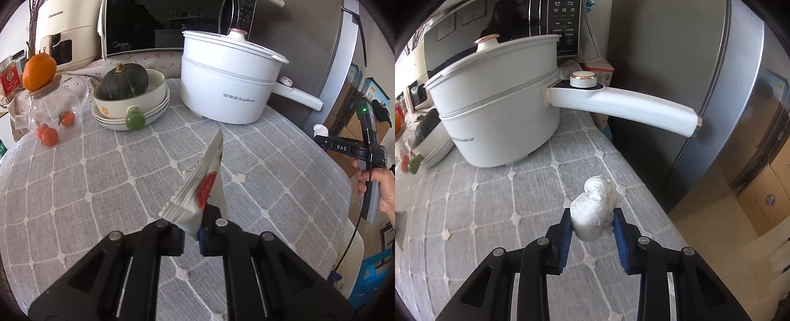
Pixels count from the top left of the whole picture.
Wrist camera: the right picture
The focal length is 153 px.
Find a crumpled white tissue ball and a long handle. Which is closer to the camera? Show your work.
Crumpled white tissue ball: pixel (594, 210), depth ~ 10.7 cm
Long handle: pixel (629, 108), depth ~ 16.5 cm
Comparison: 10.7 < 16.5
Closer: crumpled white tissue ball
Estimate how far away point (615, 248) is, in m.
0.15
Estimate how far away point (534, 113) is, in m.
0.18
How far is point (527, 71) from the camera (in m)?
0.13
